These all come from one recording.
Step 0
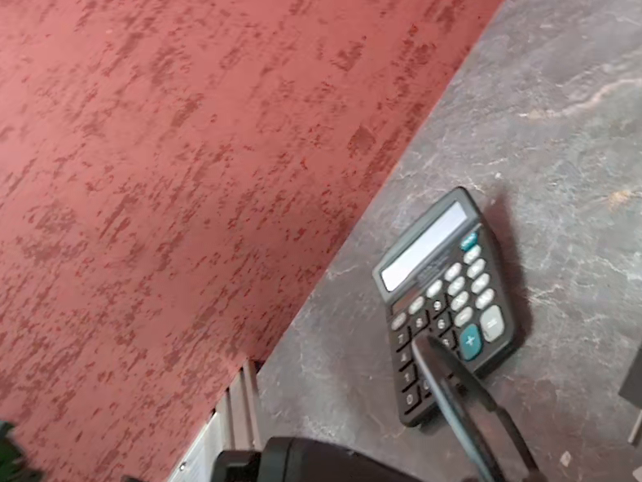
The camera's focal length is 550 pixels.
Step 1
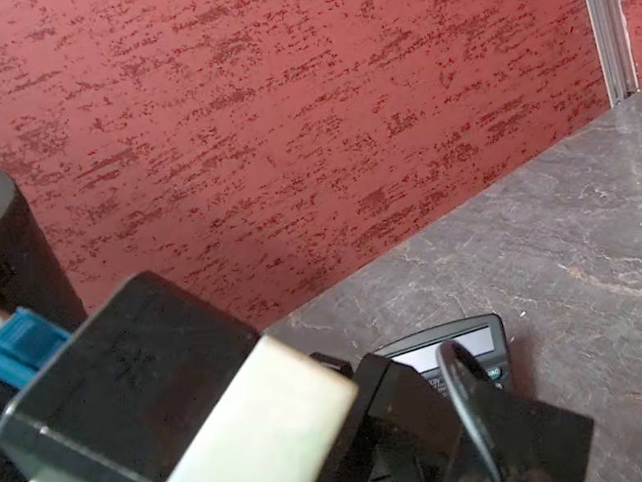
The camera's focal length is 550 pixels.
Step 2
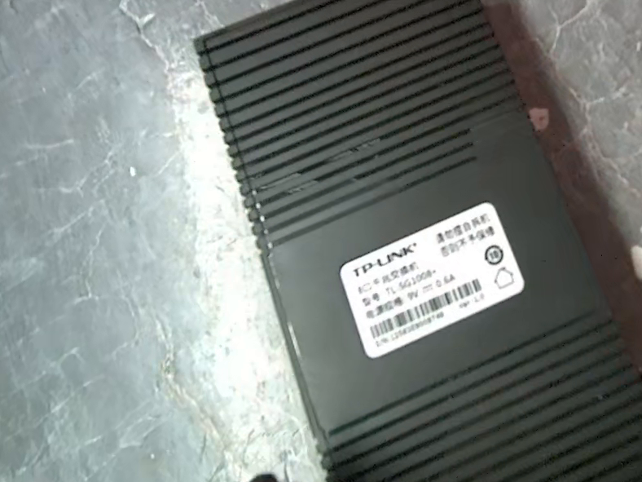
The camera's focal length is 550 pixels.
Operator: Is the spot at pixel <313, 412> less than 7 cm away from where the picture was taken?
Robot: No.
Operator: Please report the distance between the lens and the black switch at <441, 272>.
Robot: Approx. 11.8 cm.
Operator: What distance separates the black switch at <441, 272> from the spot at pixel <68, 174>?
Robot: Approx. 11.4 cm.
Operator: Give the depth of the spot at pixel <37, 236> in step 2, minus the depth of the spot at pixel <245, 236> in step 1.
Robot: -53.7 cm.
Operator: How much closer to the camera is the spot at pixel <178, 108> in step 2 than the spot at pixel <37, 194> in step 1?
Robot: 49.2 cm.
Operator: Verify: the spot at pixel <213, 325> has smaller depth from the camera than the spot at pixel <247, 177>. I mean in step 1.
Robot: Yes.
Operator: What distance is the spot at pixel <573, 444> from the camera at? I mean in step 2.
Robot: Approx. 10.5 cm.
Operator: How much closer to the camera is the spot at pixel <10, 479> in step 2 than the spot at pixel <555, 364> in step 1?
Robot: 23.2 cm.
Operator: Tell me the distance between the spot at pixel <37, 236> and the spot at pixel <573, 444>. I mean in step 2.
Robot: Approx. 15.2 cm.
